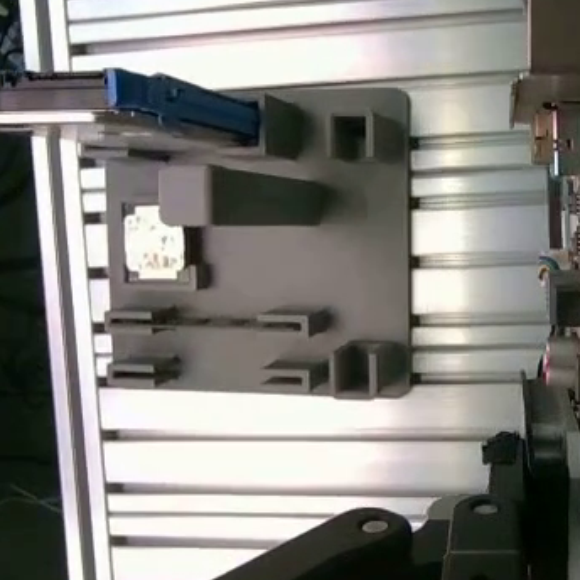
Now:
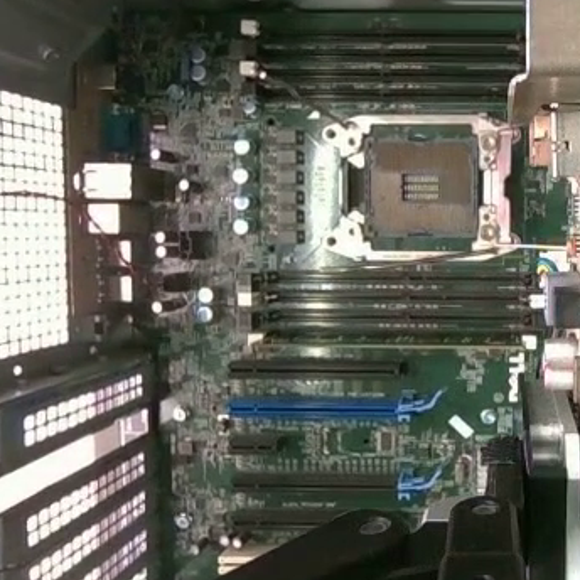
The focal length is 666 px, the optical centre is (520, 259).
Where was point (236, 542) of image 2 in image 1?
out of view
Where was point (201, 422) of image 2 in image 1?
out of view
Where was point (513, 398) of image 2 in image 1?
out of view
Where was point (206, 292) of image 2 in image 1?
out of view
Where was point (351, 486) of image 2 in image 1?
out of view
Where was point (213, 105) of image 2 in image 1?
out of view
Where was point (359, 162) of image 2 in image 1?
out of view
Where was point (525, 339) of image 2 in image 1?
out of view
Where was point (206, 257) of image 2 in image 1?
out of view
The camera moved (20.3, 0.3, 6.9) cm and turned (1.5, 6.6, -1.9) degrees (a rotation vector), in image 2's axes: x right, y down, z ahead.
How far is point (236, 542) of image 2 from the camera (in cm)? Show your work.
Same point in image 1: out of view, so can't triangulate
Depth by eye ≈ 34.7 cm
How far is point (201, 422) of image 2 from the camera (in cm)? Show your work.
Same point in image 1: out of view, so can't triangulate
Depth by eye ≈ 35.5 cm
